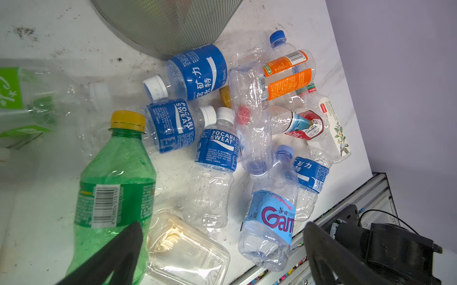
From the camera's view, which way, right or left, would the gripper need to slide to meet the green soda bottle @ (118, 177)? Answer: left
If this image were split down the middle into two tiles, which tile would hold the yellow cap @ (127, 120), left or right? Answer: left
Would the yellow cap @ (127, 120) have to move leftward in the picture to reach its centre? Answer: no
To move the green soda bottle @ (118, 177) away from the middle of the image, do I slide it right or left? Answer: left
